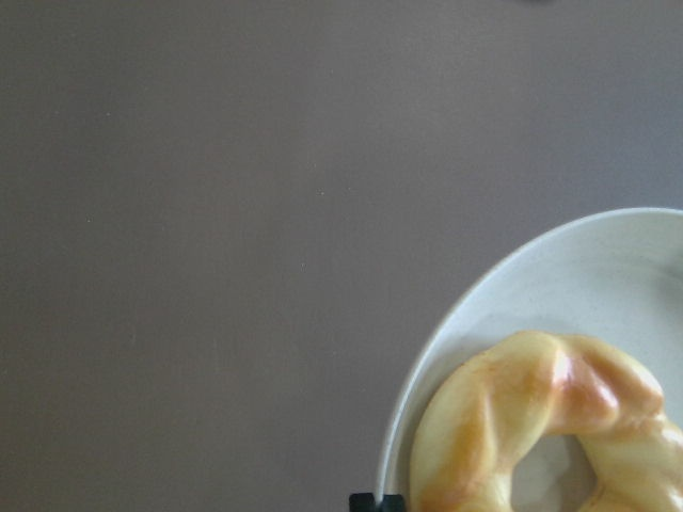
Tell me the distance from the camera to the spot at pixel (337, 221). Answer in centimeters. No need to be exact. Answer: 29 centimeters
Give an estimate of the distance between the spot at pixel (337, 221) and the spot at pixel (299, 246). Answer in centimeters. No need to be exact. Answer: 3 centimeters
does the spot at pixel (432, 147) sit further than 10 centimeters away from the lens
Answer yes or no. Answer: yes
